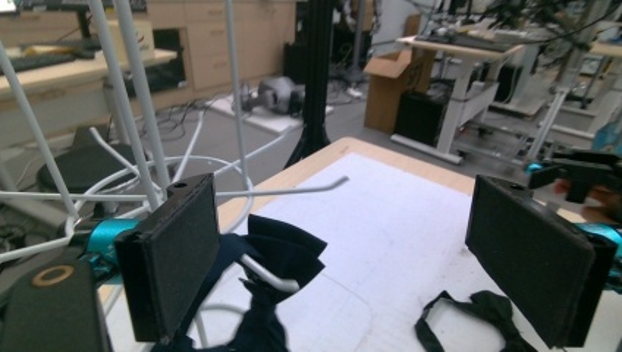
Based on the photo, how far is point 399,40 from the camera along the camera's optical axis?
191.1cm

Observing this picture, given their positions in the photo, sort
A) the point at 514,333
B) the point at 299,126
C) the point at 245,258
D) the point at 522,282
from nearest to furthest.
the point at 522,282, the point at 245,258, the point at 514,333, the point at 299,126

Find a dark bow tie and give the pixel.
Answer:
(275, 270)

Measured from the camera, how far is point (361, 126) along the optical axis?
2538 millimetres

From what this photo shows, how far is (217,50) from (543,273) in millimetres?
3113

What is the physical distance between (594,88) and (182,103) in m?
4.125

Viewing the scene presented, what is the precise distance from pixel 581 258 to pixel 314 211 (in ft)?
1.514

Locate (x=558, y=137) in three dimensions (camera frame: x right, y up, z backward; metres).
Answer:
(1.999, 0.313, -2.556)

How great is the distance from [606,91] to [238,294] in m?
3.730

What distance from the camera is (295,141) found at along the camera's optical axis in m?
2.290

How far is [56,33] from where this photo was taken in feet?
6.128

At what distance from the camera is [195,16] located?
2552 millimetres

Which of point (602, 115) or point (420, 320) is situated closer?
point (420, 320)

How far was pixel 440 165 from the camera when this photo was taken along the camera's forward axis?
2073 millimetres

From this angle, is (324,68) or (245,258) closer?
(245,258)

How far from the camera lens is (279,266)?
0.188 metres

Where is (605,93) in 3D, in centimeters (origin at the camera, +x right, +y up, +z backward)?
(261.3, 73.6, -281.3)

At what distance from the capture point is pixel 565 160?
1.118 feet
